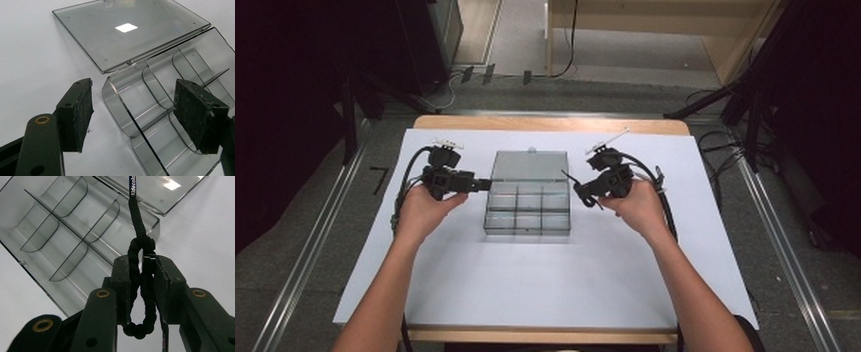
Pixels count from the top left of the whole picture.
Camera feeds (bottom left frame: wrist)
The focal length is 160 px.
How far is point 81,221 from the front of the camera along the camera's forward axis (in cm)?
21.3

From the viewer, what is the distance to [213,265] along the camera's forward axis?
158 mm

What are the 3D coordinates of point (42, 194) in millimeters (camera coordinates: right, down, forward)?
(-109, -101, 243)

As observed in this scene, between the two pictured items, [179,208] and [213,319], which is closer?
[213,319]

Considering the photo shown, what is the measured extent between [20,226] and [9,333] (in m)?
0.148

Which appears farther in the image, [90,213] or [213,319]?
[90,213]

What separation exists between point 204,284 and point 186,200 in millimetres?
99

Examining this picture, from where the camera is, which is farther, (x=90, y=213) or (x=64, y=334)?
(x=90, y=213)

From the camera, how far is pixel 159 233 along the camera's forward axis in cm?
17.6

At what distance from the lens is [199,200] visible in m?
0.175

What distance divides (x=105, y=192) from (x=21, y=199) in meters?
0.115

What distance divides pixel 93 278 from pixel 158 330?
0.309ft

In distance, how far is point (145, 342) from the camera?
166mm

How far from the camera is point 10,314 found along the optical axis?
22.4 centimetres

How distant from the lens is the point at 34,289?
8.68 inches

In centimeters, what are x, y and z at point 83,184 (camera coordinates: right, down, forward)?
(-4.4, -10.5, 21.4)

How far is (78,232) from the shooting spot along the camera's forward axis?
21.1 cm

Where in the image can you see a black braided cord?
(142, 286)
